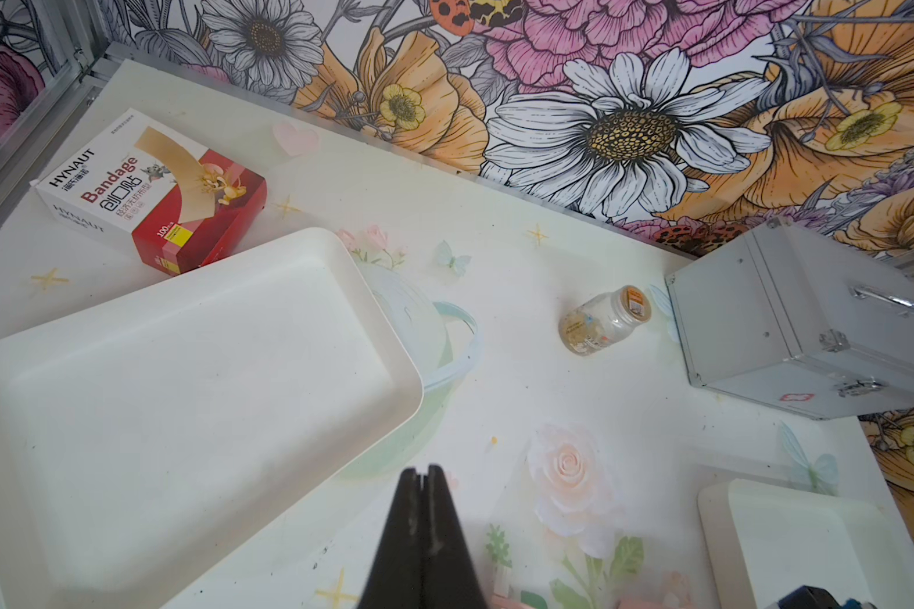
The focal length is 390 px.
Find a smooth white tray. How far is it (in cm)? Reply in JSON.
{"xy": [784, 538], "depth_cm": 45.8}
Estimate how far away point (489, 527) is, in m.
0.349
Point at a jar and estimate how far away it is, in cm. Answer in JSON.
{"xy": [590, 328], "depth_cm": 44.0}
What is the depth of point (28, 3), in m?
0.384
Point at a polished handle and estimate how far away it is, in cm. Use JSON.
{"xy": [861, 292], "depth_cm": 44.7}
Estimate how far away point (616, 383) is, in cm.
47.6
